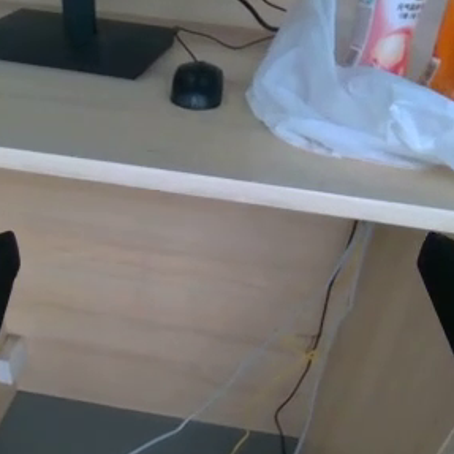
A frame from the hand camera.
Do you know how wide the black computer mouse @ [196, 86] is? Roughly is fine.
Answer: 5 centimeters
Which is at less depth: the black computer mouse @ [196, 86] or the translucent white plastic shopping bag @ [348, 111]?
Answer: the translucent white plastic shopping bag
